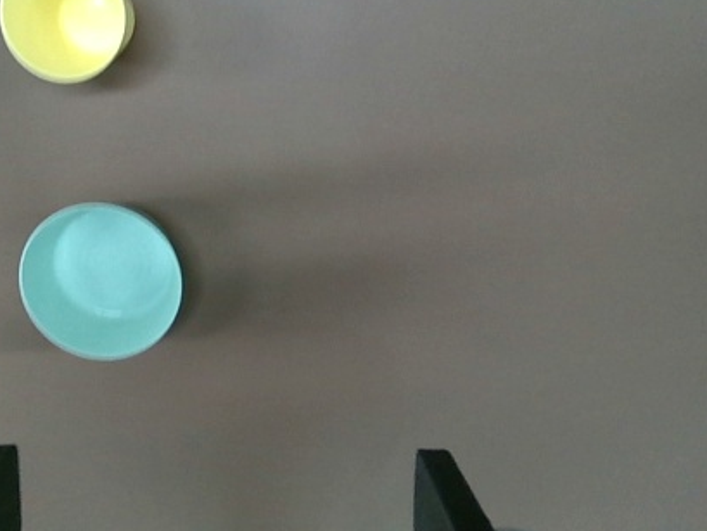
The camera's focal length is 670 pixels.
What's the depth to the yellow cup? Report lengths in inches. Just the number. -> 19.0
Based on the wrist camera, what up or down move of the end effector aligns it with the yellow cup? Report lengths in inches. Just the number. Count down as positive. -> -6.7
Identify whether the mint-green bowl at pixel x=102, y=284 is left or right of the gripper in the image. -> left
Forward distance along the gripper's axis, fingertips to the mint-green bowl? Report lengths in inches. Just the number. -> 14.8
lateral offset of the yellow cup from the gripper fingers? Report lengths in inches. Just the number. Count right as positive. -> -5.2
